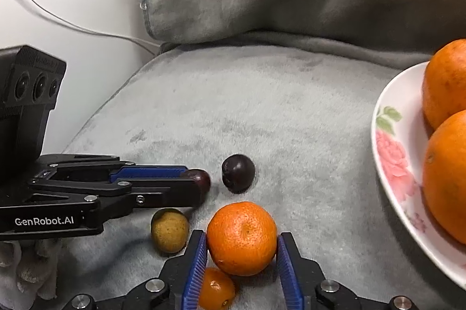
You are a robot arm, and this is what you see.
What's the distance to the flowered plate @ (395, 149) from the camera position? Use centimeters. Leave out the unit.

12.2

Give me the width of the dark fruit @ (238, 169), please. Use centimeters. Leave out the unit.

2.2

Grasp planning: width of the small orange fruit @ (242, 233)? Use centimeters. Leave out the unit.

3.4

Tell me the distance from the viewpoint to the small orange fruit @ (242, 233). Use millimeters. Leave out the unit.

113

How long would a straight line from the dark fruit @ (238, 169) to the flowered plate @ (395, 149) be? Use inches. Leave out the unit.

3.9

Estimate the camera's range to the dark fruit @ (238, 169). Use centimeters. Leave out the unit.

16.2

